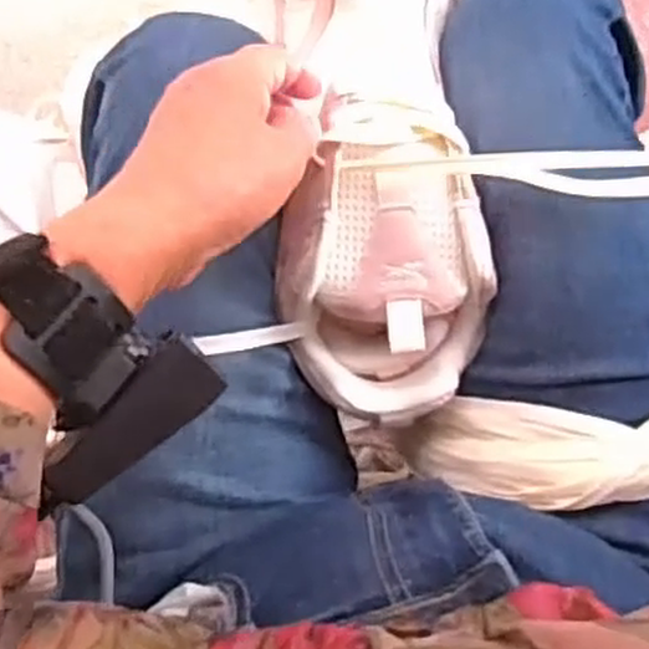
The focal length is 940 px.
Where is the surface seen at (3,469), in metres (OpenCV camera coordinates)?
(-0.098, 0.044, 0.294)

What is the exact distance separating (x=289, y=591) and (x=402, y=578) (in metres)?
0.045

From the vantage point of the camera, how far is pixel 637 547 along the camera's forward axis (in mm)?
430

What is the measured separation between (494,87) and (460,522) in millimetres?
202

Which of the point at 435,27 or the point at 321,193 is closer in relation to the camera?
the point at 321,193

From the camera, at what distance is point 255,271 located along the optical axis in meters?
0.439

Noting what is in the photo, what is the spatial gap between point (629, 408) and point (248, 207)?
0.209 m

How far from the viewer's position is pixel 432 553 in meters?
0.361

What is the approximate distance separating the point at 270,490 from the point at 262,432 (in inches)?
1.09

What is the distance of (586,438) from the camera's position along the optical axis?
1.426 ft

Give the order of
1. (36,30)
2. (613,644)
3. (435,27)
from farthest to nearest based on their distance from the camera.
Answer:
(36,30) → (435,27) → (613,644)

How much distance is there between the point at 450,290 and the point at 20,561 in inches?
8.47

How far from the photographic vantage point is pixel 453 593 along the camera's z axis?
0.357m

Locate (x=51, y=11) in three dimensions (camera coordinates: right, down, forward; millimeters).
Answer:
(-258, -295, 870)

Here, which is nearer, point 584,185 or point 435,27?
point 584,185

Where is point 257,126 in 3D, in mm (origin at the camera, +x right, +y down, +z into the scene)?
(-25, -74, 344)

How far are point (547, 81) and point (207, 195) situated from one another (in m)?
0.194

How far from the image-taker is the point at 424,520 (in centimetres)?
37.2

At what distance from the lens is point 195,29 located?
1.504 ft

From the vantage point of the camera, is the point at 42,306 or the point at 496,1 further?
the point at 496,1

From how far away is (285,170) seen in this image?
0.348 metres

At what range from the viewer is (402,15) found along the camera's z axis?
0.432 m

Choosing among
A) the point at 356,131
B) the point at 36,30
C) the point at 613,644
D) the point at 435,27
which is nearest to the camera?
the point at 613,644
